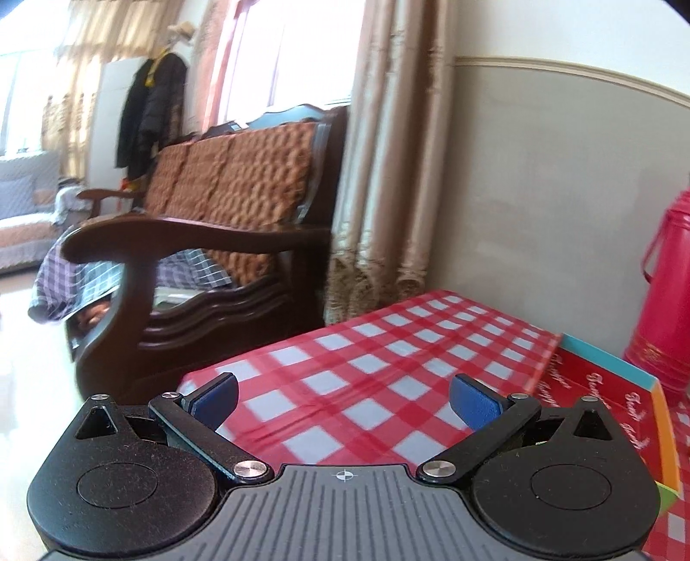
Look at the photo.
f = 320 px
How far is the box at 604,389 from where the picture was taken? In this image, the depth of the box at 604,389 is roughly 314 mm.
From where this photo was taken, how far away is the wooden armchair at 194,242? The wooden armchair at 194,242 sits 515 mm from the camera.
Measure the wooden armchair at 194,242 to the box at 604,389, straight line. Between the wooden armchair at 194,242 and the box at 604,389, the distance is 679 mm.
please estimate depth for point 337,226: Point 337,226 lies at roughly 694 mm from the camera.
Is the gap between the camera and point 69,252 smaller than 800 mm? yes
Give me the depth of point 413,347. The distance from the camera to point 413,347 is 398 mm.
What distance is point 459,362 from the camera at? The image puts point 459,362 at a depth of 377 mm.
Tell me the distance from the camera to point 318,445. The distance from the camera to point 318,445 is 225 mm.
